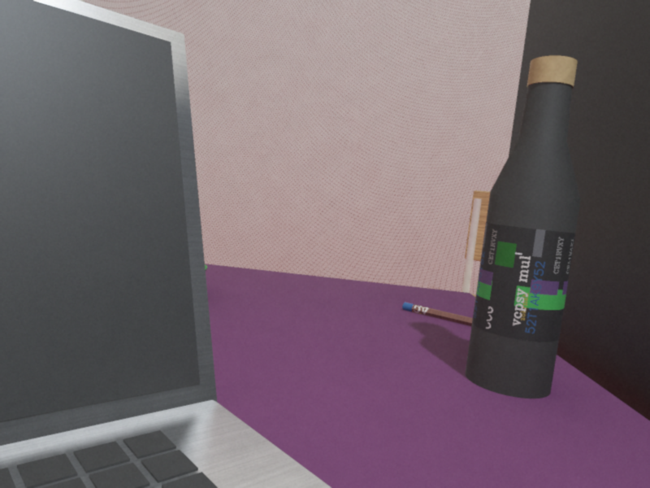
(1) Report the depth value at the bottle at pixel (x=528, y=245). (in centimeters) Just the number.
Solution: 33.1
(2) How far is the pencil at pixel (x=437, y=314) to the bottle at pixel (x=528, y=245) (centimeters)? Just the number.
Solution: 23.6
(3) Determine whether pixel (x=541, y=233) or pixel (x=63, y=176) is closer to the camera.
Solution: pixel (x=63, y=176)
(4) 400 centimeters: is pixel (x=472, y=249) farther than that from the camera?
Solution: No
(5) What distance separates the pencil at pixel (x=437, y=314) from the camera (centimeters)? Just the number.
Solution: 55.4
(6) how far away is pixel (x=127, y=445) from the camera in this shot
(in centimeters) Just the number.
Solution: 20.3
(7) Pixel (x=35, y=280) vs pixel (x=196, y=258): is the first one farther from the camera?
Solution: No
